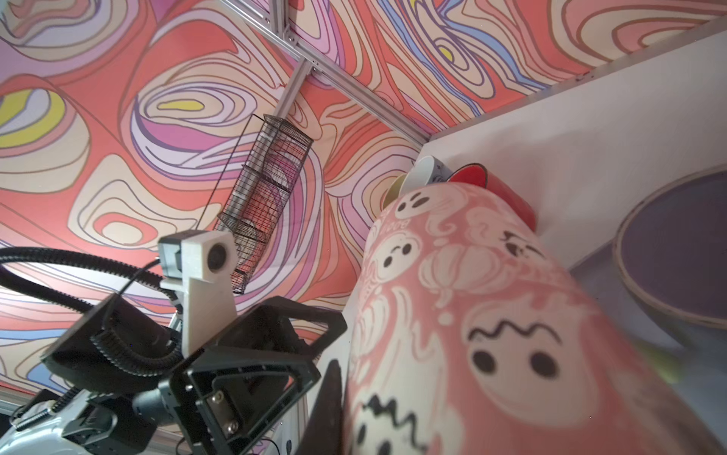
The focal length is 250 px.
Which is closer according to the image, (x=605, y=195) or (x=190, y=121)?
(x=605, y=195)

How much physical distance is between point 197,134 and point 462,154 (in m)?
0.618

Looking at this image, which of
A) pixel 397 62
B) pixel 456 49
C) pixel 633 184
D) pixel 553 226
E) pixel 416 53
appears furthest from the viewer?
pixel 397 62

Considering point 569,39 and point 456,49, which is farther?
point 456,49

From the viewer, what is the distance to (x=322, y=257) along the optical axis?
736 millimetres

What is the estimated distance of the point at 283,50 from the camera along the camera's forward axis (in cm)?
65.2

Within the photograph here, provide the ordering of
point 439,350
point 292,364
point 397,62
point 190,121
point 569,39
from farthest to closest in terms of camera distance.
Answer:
point 190,121 → point 397,62 → point 569,39 → point 292,364 → point 439,350

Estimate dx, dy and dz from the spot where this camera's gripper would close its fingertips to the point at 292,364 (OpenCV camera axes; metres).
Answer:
(-0.033, 0.027, 0.060)

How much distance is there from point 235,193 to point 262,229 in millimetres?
107

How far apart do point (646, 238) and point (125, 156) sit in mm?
846

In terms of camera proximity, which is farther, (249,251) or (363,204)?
(363,204)

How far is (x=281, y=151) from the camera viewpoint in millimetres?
655

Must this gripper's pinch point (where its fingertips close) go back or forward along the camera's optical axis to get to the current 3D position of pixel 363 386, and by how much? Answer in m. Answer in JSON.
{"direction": "back", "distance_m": 0.031}

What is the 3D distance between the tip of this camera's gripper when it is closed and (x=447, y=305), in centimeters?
5.1

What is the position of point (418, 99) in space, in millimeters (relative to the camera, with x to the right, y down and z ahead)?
(168, -287, 611)

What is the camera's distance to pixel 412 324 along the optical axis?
0.065m

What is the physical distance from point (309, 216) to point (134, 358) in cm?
53.7

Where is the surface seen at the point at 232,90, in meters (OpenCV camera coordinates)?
(-0.291, -0.318, 0.636)

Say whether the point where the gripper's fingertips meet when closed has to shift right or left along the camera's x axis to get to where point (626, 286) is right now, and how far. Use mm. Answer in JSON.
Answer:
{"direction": "right", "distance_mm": 144}

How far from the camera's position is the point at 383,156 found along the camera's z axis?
741 millimetres

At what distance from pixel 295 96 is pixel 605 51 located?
578 mm

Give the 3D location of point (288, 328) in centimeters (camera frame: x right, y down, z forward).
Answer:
(-5.4, 8.5, 22.7)

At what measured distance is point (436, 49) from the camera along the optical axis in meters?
0.457

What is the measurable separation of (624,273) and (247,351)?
8.60 inches

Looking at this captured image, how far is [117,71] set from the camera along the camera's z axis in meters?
0.582

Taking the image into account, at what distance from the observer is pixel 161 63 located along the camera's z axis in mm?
598

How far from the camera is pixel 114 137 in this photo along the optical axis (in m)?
0.594
